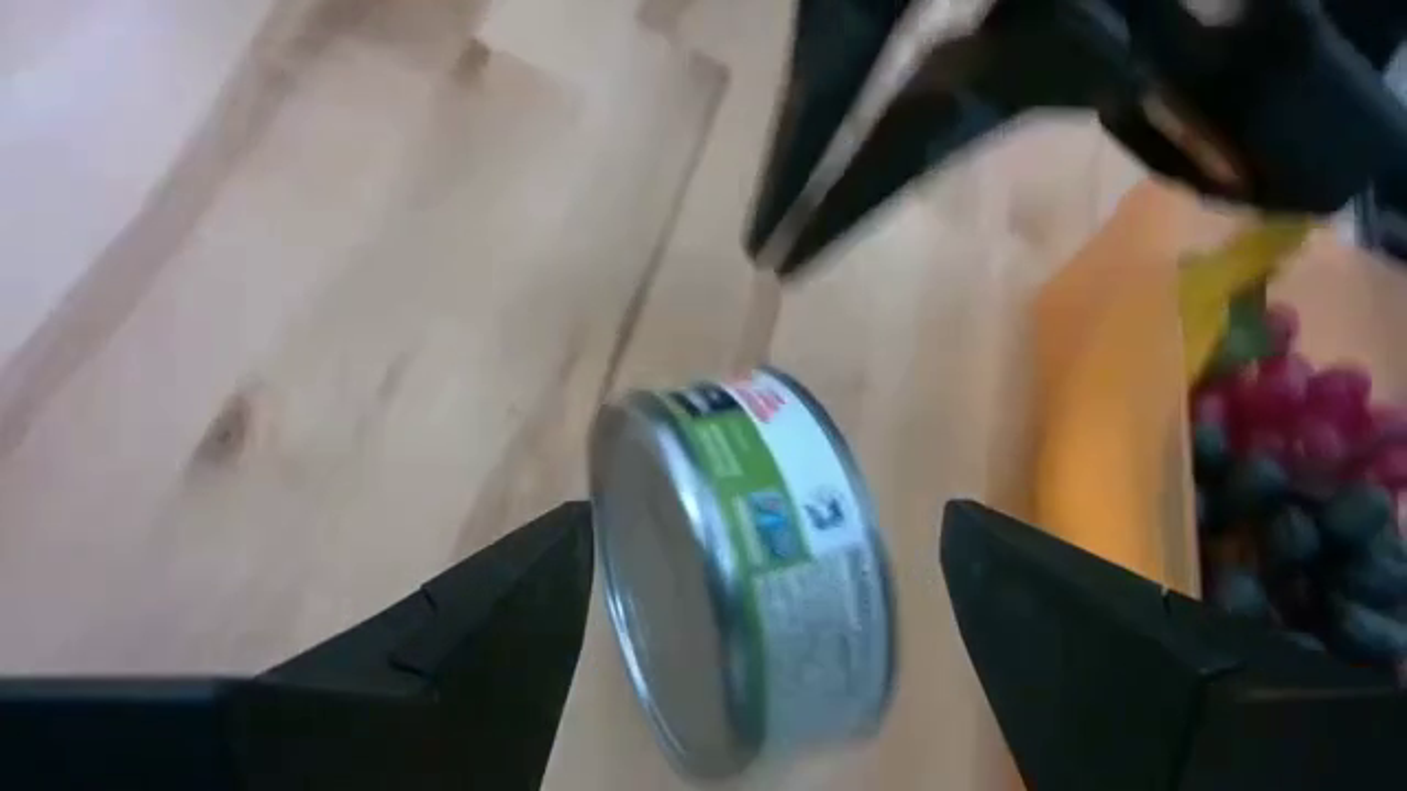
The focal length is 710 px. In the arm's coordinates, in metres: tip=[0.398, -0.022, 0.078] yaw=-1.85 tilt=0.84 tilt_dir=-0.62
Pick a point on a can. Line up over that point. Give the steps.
Can: pixel (737, 572)
Going straight down, the gripper lands at: (751, 540)
Error right in the image: about -0.002 m
Error up in the image: about -0.006 m
Image right, in the arm's axes = (cos(yaw), sin(yaw)) = (cos(-1.85), sin(-1.85)) = (-0.276, -0.961)
Image up, in the arm's axes = (-sin(yaw), cos(yaw)) = (0.961, -0.276)
Move = error right * image right + error up * image up = -0.002 * (-0.276, -0.961) + (-0.006) * (0.961, -0.276) = (-0.005, 0.004) m
Goal = tip + move = (0.398, -0.022) + (-0.005, 0.004) = (0.393, -0.018) m
Length of the move = sqrt((-0.005)^2 + 0.004^2) = 0.006 m
Already lined up (within 0.02 m)? 0.006 < 0.02, so yes
